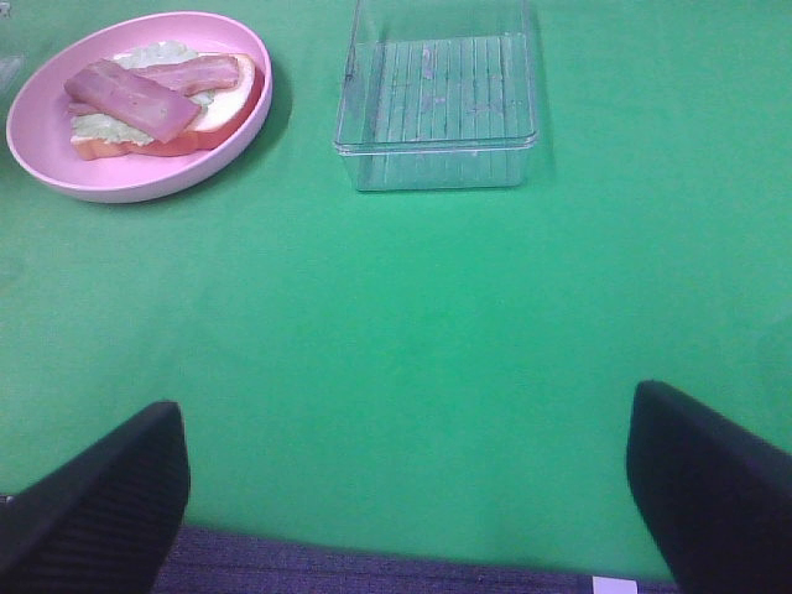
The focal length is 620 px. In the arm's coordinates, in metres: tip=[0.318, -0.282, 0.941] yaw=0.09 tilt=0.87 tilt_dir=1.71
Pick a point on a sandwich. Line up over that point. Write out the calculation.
Sandwich: at (150, 107)
Where the gripper would land: (413, 546)
Offset right in the picture ≈ -0.193 m
Offset up in the picture ≈ 0.311 m
Picture right, in the arm's axes = (cos(yaw), sin(yaw)) = (cos(0.09), sin(0.09)) = (0.996, 0.090)
Picture up, in the arm's axes = (-sin(yaw), cos(yaw)) = (-0.090, 0.996)
Move = offset right × picture right + offset up × picture up = -0.193 × (0.996, 0.090) + 0.311 × (-0.090, 0.996) = (-0.220, 0.292) m
Target = tip + move = (0.318, -0.282) + (-0.220, 0.292) = (0.098, 0.010) m
Length of the move = √((-0.220)² + 0.292²) = 0.366 m
Lined up before the move (within 0.02 m)? 0.366 ≥ 0.02, so no
